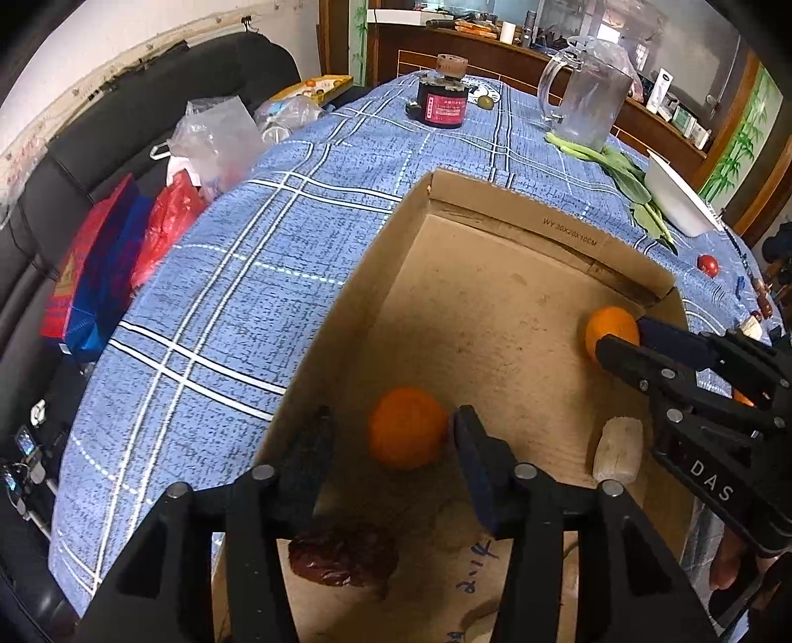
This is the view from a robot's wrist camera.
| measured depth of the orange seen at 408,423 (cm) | 11.0 |
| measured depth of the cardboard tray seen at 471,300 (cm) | 17.0 |
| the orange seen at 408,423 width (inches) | 1.2 |
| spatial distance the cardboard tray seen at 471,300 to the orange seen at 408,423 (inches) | 3.5 |
